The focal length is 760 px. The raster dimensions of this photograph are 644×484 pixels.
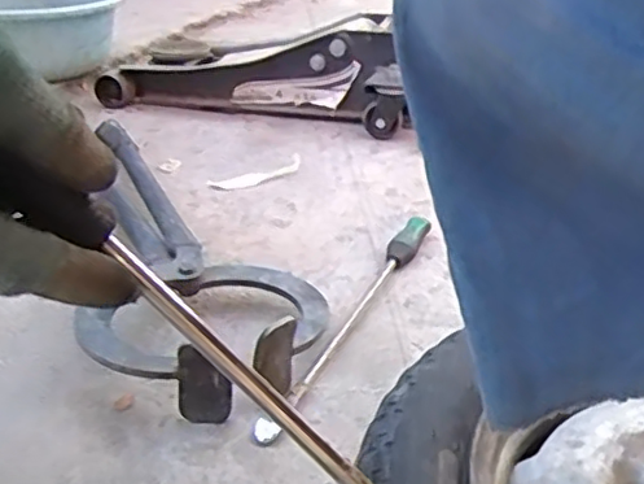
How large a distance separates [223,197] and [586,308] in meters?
0.689

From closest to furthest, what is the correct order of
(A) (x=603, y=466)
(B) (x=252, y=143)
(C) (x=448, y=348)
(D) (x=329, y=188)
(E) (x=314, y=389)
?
(A) (x=603, y=466), (C) (x=448, y=348), (E) (x=314, y=389), (D) (x=329, y=188), (B) (x=252, y=143)

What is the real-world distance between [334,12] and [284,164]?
134.5 cm

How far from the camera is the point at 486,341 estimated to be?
13.69 inches

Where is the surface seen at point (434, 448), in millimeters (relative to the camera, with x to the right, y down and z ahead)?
(69, 126, 459)

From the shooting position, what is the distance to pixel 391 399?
0.499 m

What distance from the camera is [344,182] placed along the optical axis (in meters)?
1.026

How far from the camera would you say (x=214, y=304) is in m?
0.722

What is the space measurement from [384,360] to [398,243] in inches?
7.52

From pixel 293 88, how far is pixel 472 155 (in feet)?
3.208

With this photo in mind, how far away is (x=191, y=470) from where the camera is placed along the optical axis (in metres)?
0.550

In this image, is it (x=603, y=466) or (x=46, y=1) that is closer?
(x=603, y=466)

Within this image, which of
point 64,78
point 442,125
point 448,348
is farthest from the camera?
point 64,78

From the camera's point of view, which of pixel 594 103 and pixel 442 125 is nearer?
pixel 594 103

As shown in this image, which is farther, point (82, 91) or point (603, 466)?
point (82, 91)

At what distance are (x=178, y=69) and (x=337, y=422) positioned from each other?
89.2cm

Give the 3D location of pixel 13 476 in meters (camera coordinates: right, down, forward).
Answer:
(-0.221, 0.168, 0.555)

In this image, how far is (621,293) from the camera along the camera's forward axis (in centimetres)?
34.9

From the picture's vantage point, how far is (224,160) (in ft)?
3.546

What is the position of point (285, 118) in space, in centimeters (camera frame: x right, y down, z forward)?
(-6.0, -20.5, 127.0)

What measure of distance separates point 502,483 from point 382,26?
37.13 inches

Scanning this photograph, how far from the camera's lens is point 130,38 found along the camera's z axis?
164.0 cm

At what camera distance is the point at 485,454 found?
467mm
